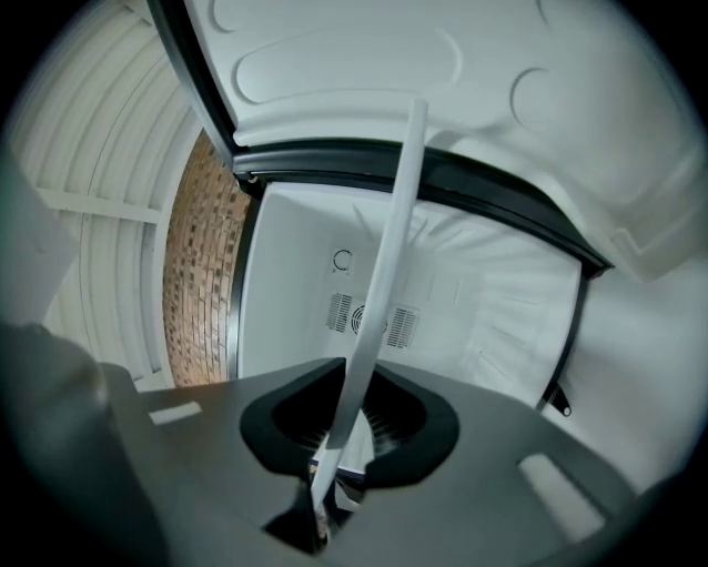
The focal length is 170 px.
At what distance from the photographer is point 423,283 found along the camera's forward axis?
1.096 feet

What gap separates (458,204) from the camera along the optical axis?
127mm

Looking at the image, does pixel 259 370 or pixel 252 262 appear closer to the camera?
pixel 252 262

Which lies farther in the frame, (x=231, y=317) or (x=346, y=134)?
(x=231, y=317)

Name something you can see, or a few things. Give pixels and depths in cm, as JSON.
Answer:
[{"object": "shelf", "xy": [388, 254], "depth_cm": 7.2}]

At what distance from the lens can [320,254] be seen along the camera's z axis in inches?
12.74

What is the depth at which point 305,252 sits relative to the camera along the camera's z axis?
27.5 cm

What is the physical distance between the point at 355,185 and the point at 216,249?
0.81m

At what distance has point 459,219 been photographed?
0.467ft

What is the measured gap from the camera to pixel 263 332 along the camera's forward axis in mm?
218

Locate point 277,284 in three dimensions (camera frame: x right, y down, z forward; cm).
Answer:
(-10.9, 0.2, 22.8)

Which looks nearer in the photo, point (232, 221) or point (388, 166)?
point (388, 166)

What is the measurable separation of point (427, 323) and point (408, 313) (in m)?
0.05

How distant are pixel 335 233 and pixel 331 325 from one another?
0.20 meters

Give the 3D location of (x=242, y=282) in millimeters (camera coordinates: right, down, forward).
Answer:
(-135, -1, 181)

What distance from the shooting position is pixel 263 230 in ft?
0.59

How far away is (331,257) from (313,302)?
0.10m

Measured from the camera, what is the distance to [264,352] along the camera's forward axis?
22.5 cm
